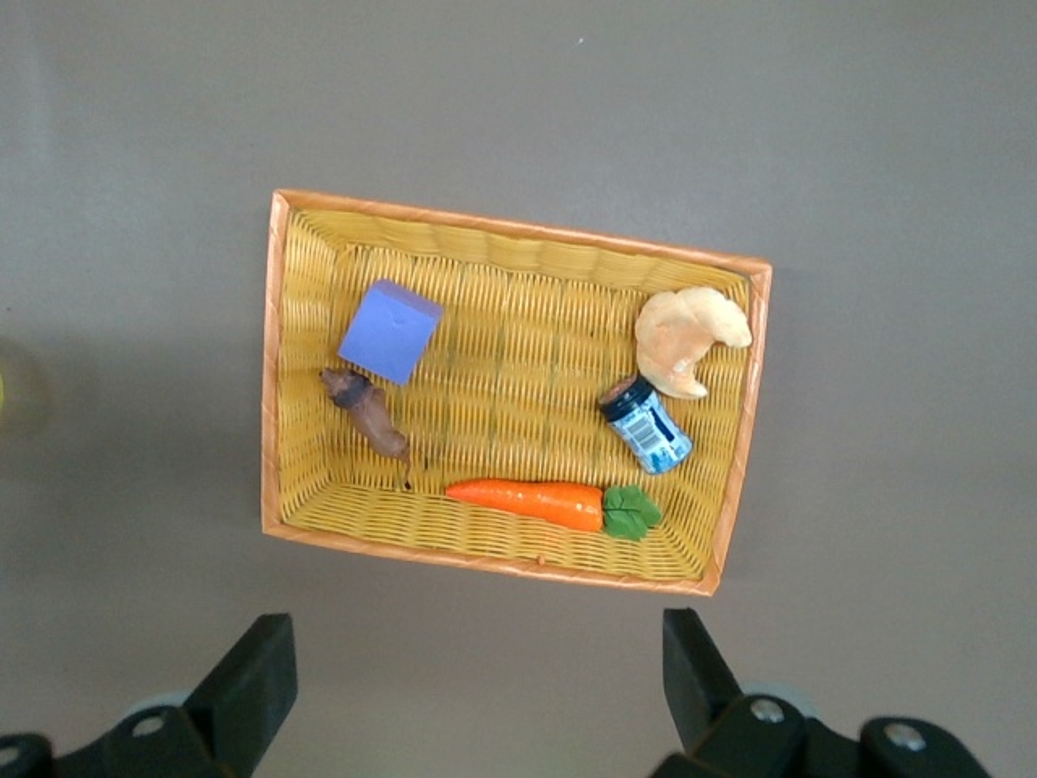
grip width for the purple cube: 5.9 cm
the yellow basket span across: 39.3 cm
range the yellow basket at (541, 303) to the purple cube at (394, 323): 13.2 cm
